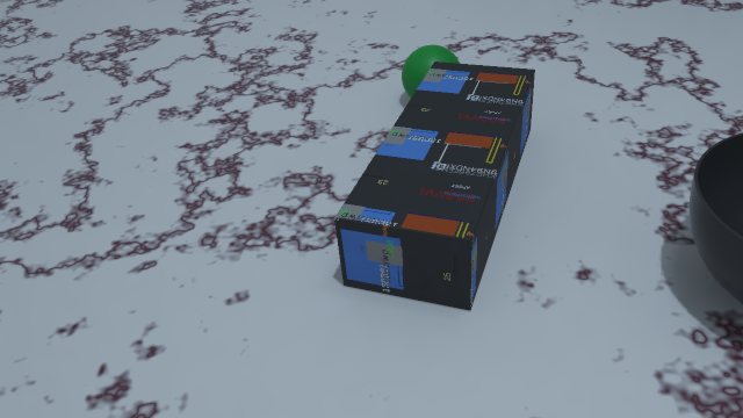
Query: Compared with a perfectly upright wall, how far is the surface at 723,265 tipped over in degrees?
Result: 12°.
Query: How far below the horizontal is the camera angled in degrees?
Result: 37°.
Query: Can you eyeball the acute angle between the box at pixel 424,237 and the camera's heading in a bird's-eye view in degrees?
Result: 23°.
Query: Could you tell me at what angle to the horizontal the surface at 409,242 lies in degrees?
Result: 90°.
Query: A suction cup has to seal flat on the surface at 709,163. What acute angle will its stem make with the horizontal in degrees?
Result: 3°.
